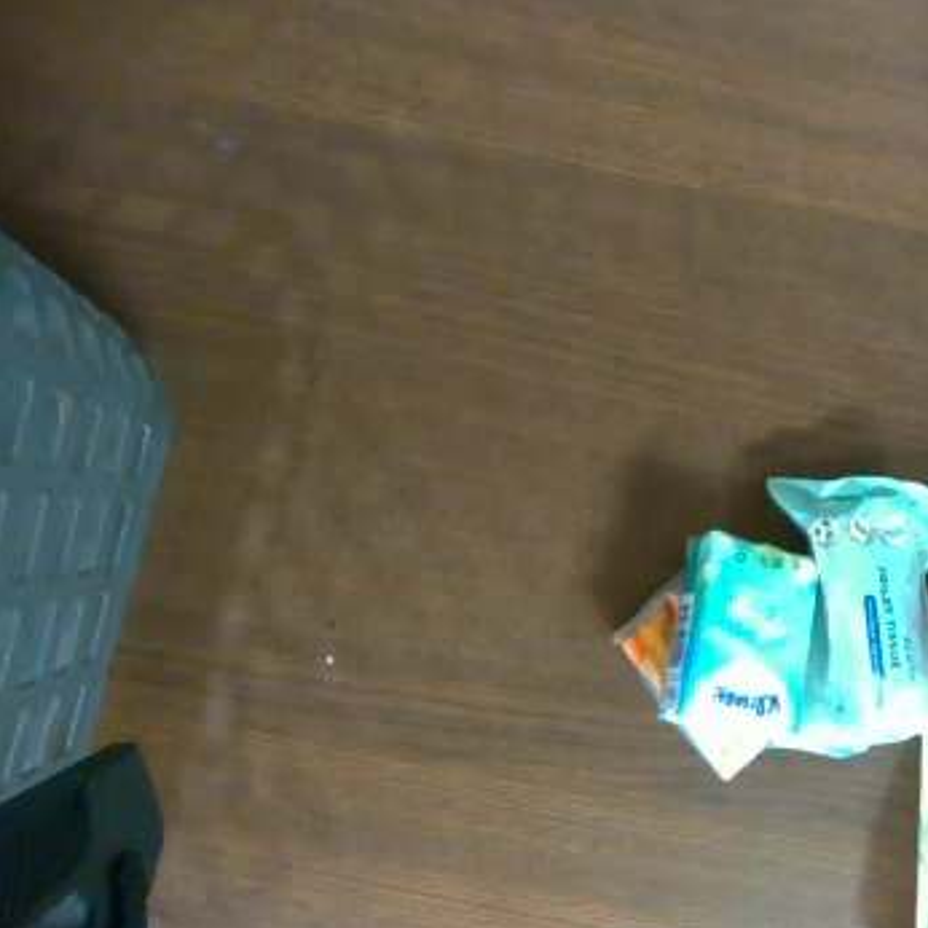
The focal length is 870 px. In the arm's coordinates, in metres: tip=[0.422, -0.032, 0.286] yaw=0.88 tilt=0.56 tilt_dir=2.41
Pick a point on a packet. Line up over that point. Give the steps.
Packet: at (875, 521)
Spot straight below the gripper: (575, 625)
Error right in the picture ≈ 0.121 m
Error up in the picture ≈ 0.045 m
Picture right, in the arm's axes = (cos(yaw), sin(yaw)) = (cos(0.88), sin(0.88)) = (0.637, 0.771)
Picture up, in the arm's axes = (-sin(yaw), cos(yaw)) = (-0.771, 0.637)
Move = error right × picture right + error up × picture up = 0.121 × (0.637, 0.771) + 0.045 × (-0.771, 0.637) = (0.042, 0.122) m
Goal = tip + move = (0.422, -0.032) + (0.042, 0.122) = (0.464, 0.090) m
Length of the move = √(0.042² + 0.122²) = 0.129 m
Lined up before moving (within 0.02 m)? 0.129 ≥ 0.02, so no
